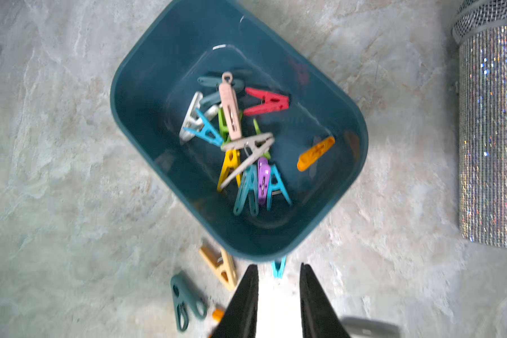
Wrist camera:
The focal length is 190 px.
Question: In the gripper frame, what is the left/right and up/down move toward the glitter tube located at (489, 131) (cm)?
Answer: 19 right; 4 up

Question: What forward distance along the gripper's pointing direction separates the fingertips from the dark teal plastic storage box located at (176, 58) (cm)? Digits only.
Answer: 21

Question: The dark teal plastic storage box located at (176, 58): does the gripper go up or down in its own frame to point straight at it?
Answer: up

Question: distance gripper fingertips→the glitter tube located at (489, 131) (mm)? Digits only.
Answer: 222

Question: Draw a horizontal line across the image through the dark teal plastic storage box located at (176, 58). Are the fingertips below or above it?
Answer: below

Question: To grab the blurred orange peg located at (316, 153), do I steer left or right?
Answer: right

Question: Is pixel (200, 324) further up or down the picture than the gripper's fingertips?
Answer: down

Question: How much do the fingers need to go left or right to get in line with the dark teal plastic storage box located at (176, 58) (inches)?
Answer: 5 left

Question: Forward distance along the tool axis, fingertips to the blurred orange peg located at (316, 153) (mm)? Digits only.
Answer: 133

